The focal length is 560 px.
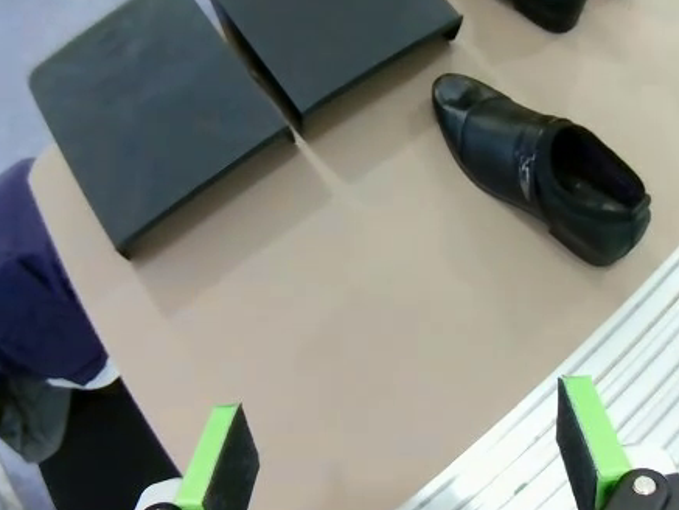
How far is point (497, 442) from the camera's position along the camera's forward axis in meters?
0.61

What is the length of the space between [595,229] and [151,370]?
1.485ft

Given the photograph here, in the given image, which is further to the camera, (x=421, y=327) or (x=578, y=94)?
(x=578, y=94)

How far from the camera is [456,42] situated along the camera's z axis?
645 millimetres

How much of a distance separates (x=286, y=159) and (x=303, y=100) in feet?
0.26

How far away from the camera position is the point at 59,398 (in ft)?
3.56

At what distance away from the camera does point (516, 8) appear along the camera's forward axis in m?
0.65

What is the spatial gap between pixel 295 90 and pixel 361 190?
0.408 ft

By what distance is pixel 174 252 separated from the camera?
596 mm

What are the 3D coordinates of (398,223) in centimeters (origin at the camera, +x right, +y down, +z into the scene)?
(6.0, -3.2, 57.2)

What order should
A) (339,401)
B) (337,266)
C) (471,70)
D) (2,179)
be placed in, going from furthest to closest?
(2,179) > (471,70) > (337,266) > (339,401)

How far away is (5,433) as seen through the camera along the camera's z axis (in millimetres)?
1028

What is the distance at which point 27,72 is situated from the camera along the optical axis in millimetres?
2131

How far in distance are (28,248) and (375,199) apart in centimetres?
66.4

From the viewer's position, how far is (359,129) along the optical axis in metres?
0.62

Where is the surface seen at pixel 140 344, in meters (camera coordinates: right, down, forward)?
(-0.210, 0.093, 0.565)

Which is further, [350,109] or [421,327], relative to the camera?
[350,109]

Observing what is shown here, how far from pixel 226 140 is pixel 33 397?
2.811 feet

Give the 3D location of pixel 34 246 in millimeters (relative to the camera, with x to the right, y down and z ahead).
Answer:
(-538, -13, 899)

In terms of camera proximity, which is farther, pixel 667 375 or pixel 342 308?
pixel 667 375

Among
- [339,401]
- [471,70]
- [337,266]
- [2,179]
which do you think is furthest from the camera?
[2,179]

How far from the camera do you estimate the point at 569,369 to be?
0.62 metres

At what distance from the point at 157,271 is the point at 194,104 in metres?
0.18
